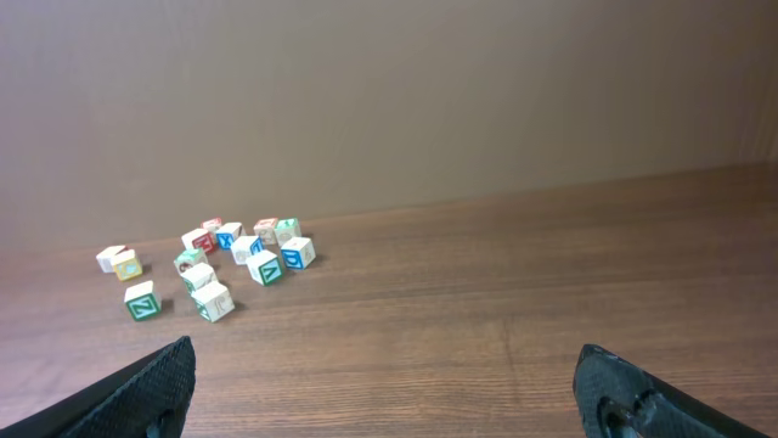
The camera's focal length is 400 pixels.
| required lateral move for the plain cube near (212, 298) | left |
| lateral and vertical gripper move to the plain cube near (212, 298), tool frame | 193 mm left, then 190 mm down |
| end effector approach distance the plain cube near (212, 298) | 284 mm |
